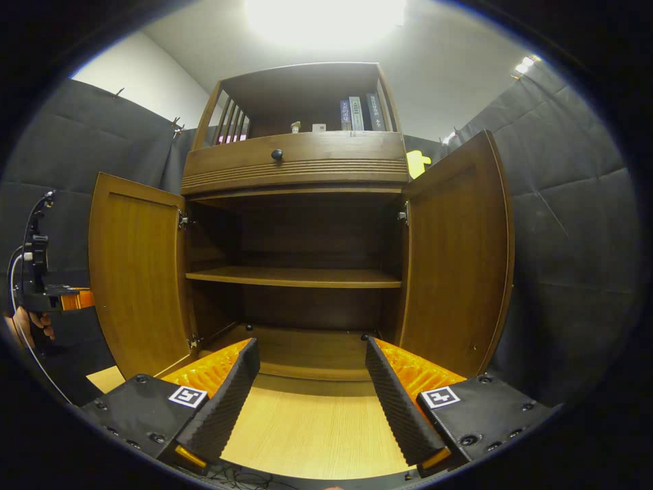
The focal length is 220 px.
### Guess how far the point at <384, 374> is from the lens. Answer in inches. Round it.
4 inches

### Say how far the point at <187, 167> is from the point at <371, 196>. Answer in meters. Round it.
0.48 meters

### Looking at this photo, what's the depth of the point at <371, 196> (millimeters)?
493 millimeters

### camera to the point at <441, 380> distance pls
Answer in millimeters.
78 millimeters

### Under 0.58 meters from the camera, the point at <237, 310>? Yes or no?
no

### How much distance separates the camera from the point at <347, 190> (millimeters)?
455 millimeters

